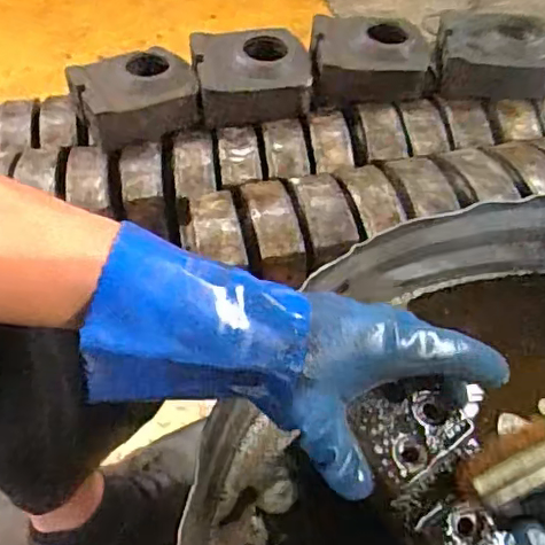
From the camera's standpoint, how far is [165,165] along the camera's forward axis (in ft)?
3.39

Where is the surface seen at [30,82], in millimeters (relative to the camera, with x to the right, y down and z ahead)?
(-620, -487, 1671)

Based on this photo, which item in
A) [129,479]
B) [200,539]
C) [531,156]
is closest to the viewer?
[200,539]

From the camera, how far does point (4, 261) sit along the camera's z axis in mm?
324

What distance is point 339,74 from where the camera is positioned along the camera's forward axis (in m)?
1.07

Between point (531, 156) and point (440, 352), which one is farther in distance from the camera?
point (531, 156)

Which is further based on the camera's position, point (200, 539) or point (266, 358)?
point (200, 539)

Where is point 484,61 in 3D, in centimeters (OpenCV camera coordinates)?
(34.7, -34.6, 107.7)

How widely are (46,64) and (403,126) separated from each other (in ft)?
3.46

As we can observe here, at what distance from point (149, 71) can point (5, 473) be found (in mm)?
725

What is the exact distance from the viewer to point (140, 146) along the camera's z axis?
3.480 feet

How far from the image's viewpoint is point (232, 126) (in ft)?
3.52

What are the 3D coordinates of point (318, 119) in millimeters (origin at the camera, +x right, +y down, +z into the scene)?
(76, -252, 1081)

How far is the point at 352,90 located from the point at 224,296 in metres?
0.81

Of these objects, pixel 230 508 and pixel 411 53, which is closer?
pixel 230 508

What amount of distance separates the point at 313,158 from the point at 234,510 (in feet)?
2.23

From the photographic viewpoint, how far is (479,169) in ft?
3.20

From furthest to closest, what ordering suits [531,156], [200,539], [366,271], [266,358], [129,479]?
[531,156] → [129,479] → [366,271] → [200,539] → [266,358]

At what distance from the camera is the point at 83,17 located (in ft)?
5.84

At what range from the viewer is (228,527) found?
47.0cm

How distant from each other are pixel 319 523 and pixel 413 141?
0.73m

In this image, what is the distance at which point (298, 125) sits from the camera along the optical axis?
1078mm

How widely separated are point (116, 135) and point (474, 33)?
2.083 ft
